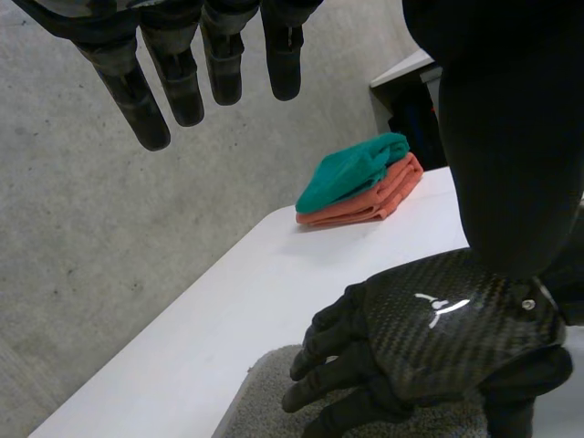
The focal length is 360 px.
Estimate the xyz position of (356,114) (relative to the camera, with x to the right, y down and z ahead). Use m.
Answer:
(0.275, -0.466, 1.550)

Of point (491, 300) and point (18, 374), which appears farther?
point (18, 374)

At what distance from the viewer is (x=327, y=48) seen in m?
1.433

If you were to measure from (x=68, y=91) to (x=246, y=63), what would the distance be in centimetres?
53.2

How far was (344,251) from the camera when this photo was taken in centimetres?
59.4

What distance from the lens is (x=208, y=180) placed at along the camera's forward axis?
2.855 feet

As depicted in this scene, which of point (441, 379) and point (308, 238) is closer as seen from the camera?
point (441, 379)

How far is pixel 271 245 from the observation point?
0.776m

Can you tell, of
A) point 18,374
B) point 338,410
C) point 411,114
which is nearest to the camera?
point 338,410

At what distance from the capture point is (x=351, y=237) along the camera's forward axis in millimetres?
628

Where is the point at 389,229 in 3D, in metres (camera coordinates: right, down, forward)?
(0.159, 0.012, 0.594)

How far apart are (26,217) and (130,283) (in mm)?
206

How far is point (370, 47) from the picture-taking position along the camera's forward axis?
5.882 feet

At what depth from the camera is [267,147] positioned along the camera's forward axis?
3.477 feet

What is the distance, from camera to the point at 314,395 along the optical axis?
0.227 meters

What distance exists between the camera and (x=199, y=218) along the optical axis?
832 millimetres

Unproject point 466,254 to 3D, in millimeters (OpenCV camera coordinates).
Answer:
(103, 19, 212)

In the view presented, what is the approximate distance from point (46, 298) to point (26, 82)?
0.364 meters

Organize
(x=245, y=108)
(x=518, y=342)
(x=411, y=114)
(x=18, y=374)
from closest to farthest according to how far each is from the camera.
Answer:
(x=518, y=342)
(x=18, y=374)
(x=245, y=108)
(x=411, y=114)

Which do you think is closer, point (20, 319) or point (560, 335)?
point (560, 335)

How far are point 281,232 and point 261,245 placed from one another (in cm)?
5.4

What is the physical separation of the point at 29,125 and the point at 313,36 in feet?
3.550

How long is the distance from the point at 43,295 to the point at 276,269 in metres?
0.381
